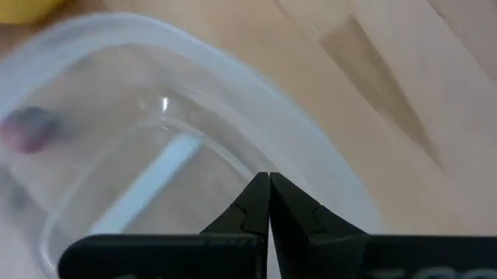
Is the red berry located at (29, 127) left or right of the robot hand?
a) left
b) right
a)
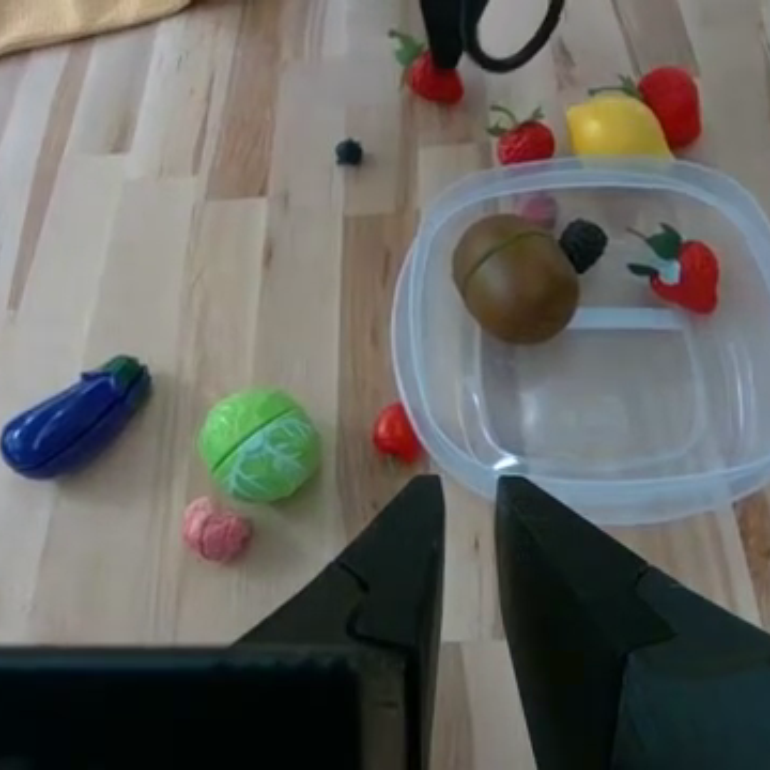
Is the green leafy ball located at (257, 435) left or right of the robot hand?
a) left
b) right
a)
